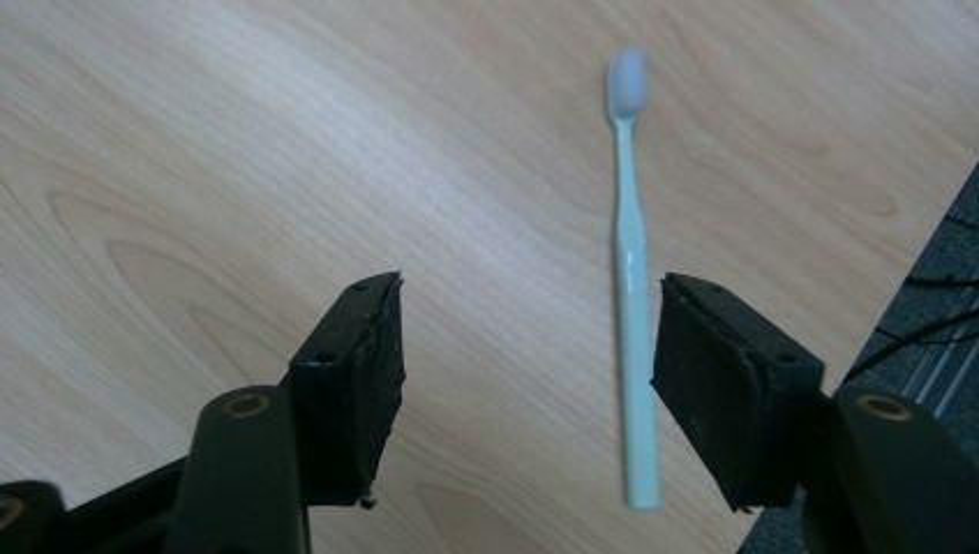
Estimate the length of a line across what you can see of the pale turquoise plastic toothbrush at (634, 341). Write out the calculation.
True size ≈ 18.4 cm
Edges: (623, 52), (641, 506)
Size in pixels = sqrt((641 - 623)^2 + (506 - 52)^2) = 454 px
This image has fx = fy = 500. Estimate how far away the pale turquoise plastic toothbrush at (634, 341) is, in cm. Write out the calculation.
Distance = focal length * true size / size in pixels = 500 * 18.4 / 454 = 20.3 cm
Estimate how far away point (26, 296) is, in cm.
18.2
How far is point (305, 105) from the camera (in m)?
0.20
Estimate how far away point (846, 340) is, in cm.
21.9
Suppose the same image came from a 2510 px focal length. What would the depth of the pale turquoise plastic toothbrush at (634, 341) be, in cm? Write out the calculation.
Distance = focal length * true size / size in pixels = 2510 * 18.4 / 454 = 101.7 cm
